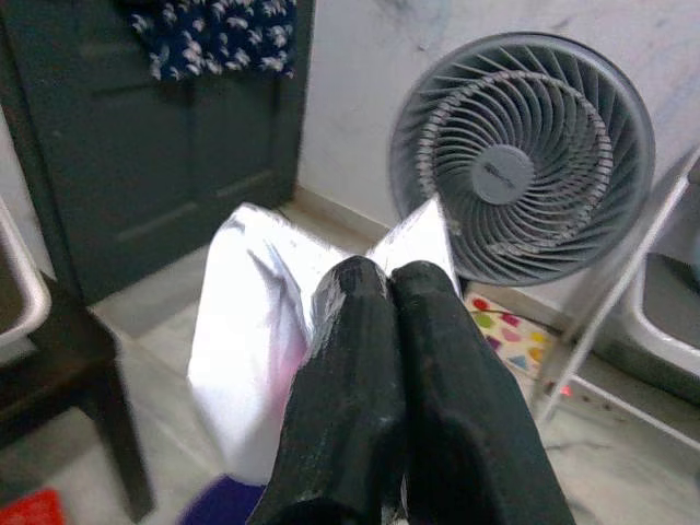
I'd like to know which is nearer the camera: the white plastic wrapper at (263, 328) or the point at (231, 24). The white plastic wrapper at (263, 328)
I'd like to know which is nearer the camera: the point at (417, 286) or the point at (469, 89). The point at (417, 286)
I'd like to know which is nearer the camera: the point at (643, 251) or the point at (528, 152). The point at (528, 152)
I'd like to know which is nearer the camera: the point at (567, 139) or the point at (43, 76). The point at (567, 139)
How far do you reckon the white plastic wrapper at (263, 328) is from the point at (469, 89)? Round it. 16 in
